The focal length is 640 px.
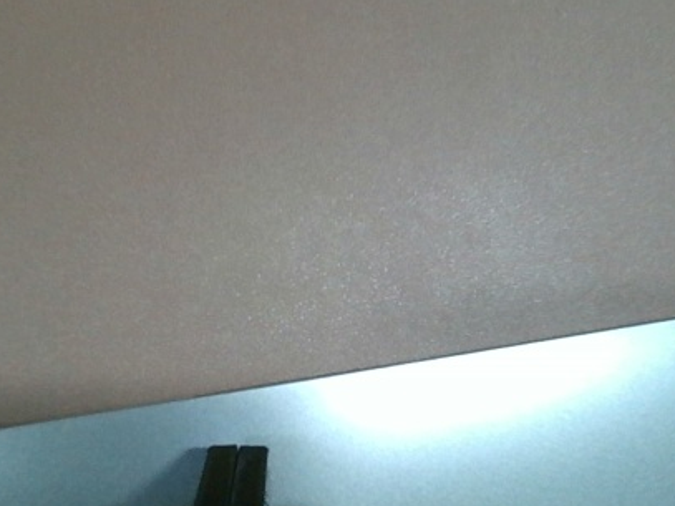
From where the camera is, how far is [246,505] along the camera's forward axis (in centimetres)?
13.1

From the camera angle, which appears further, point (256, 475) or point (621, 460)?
point (621, 460)

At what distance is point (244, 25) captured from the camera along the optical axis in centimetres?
19.8

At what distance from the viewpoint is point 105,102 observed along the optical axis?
0.612ft

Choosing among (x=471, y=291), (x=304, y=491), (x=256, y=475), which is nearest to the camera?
(x=256, y=475)

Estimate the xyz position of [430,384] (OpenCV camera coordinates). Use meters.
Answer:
(0.026, 0.037, 0.187)

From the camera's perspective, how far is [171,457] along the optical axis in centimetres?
17.0

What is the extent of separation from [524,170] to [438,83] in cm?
3.8

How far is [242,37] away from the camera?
19.7 cm

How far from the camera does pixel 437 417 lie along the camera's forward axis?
0.609ft

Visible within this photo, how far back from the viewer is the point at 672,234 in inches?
8.38

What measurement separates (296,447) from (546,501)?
0.239ft

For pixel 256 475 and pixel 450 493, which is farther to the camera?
pixel 450 493

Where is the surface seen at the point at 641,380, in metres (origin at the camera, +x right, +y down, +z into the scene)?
(0.089, 0.038, 0.199)

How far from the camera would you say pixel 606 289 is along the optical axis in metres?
0.206

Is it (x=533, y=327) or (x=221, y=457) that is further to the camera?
(x=533, y=327)

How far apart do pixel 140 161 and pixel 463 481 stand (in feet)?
0.428

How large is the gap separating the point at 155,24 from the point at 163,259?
74 millimetres

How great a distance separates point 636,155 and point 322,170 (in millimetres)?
103

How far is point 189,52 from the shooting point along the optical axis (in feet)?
0.635

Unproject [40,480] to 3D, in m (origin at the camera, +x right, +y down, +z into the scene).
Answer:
(-0.078, 0.060, 0.162)

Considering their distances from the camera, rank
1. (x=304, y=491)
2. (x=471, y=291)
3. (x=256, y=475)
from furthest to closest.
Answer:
(x=471, y=291) > (x=304, y=491) > (x=256, y=475)

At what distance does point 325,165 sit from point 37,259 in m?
0.089
